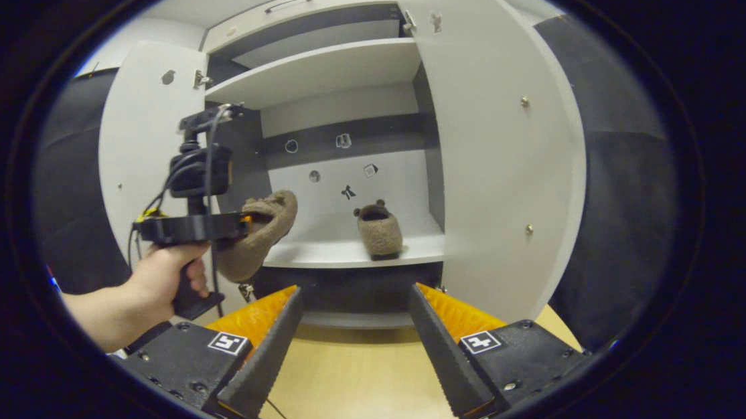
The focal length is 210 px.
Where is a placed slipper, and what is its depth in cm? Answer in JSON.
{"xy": [380, 231], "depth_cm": 35.7}
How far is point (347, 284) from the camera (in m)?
0.608
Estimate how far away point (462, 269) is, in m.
0.277
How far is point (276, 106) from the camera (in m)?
0.638
